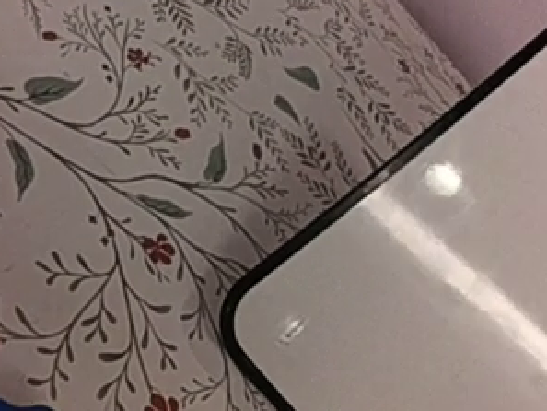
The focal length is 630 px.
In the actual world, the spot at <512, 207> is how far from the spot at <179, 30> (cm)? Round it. Straight line: 21 centimeters.
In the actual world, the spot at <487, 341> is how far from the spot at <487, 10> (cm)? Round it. Straight line: 40 centimeters.
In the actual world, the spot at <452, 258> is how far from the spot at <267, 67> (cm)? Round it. Straight line: 18 centimeters.
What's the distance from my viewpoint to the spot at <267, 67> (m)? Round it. The camera is 0.39 meters from the spot at <267, 67>.
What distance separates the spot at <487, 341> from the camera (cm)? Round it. 27 centimeters or so.
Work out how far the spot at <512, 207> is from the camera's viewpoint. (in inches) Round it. That's 11 inches.
